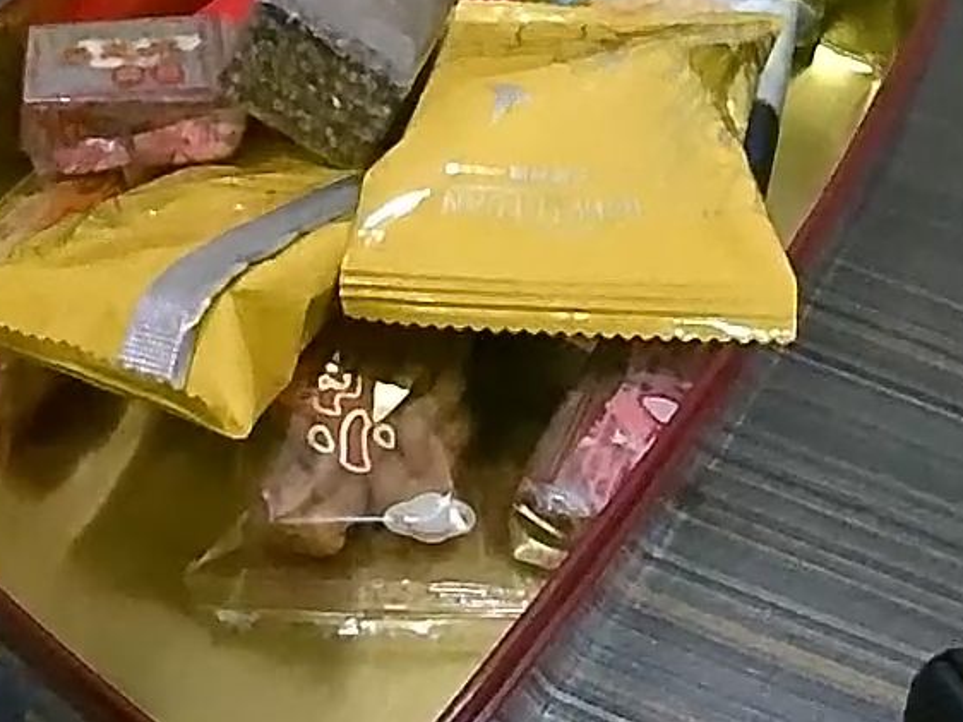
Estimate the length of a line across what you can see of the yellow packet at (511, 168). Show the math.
Physical span ≈ 6.1 cm
Edges: (373, 163), (753, 177)
Apparent span = √((753 - 373)² + (177 - 163)²) = 380 px
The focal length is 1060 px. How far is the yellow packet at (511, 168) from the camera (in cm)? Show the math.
Distance = focal length · physical span / apparent span = 1060 · 6.1 / 380 = 17.0 cm
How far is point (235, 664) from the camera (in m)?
0.17
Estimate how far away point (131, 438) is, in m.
0.20
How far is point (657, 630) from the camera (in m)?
0.18
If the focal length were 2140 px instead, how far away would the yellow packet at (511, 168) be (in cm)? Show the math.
Distance = focal length · physical span / apparent span = 2140 · 6.1 / 380 = 34.4 cm
